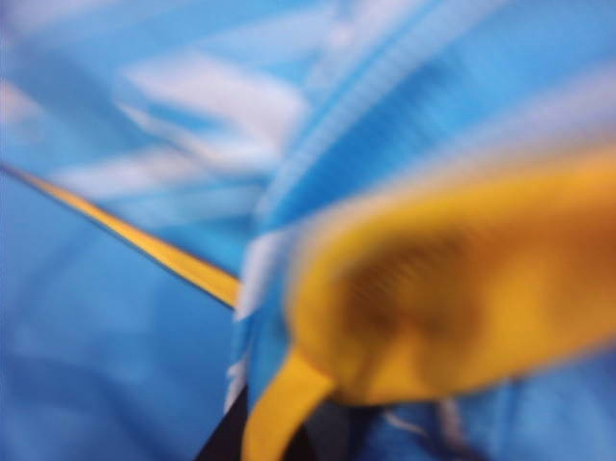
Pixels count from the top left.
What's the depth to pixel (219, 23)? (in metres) The depth is 0.147 metres.
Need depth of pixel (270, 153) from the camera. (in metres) 0.134 metres, roughly.
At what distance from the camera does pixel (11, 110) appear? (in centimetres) Around 16.7 centimetres.
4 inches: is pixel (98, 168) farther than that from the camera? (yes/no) Yes
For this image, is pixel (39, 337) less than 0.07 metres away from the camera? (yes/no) No
